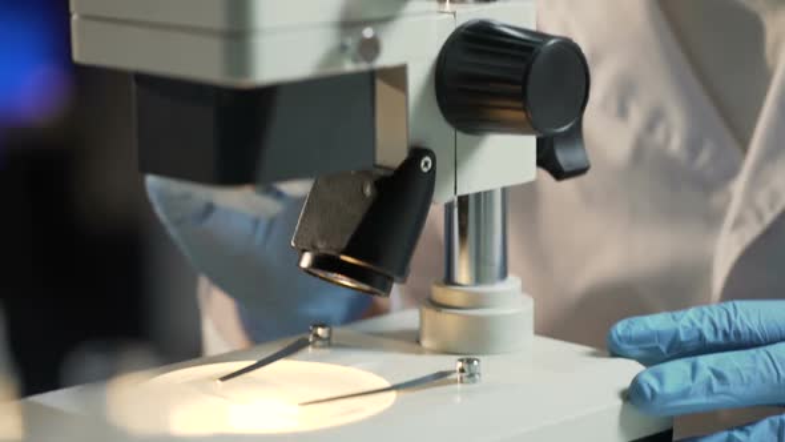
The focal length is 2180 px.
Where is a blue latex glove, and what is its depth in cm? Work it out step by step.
Position in the image: (253, 254)
Edges: (149, 177), (338, 324)
Apparent size = sqrt((338 - 149)**2 + (324 - 177)**2) = 239 px
True size ~ 9.5 cm
Depth = focal length * true size / apparent size = 2180 * 9.5 / 239 = 86.7 cm
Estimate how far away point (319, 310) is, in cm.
85.5
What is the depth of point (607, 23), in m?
0.770
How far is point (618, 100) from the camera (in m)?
0.771
